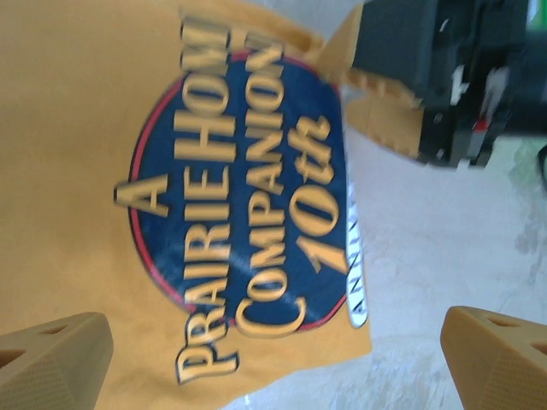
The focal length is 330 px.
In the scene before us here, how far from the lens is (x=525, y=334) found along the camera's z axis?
0.238ft

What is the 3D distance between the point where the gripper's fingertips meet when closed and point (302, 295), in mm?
103

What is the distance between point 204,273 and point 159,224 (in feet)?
0.11

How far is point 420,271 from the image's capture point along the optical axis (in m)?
0.31

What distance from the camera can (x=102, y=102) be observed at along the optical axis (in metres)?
0.15

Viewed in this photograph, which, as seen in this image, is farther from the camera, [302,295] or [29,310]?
[302,295]

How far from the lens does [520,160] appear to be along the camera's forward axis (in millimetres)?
417

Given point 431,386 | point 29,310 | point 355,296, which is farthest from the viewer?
point 431,386

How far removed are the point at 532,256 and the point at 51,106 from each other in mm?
531

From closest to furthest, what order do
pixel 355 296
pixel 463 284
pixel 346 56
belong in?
pixel 346 56
pixel 355 296
pixel 463 284

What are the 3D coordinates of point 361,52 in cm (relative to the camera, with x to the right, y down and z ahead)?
(4.7, -7.6, 16.8)

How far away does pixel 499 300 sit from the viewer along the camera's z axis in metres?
0.38

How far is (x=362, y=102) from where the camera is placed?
0.24 m

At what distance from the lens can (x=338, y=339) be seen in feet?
0.69

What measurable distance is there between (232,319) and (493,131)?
6.76 inches

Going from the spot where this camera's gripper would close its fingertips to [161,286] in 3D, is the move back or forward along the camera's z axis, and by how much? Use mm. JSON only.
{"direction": "forward", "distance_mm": 65}

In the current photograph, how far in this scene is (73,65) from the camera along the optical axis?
148 millimetres

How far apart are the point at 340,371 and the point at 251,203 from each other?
6.46 inches

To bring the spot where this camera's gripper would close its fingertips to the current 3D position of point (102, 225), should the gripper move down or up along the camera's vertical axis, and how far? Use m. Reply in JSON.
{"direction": "up", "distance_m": 0.024}

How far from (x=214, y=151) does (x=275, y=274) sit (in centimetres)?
7.4

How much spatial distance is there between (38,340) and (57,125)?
10.4 centimetres

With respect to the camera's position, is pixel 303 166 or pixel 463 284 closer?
pixel 303 166

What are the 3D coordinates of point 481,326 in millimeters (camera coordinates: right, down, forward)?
(49, 29, 77)

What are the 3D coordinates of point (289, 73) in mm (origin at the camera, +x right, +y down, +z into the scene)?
(11, -73, 187)

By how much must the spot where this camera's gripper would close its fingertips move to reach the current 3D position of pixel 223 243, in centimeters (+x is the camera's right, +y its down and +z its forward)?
(-2.4, -1.4, 7.5)

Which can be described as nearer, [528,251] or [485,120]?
[485,120]

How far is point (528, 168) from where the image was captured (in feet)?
1.40
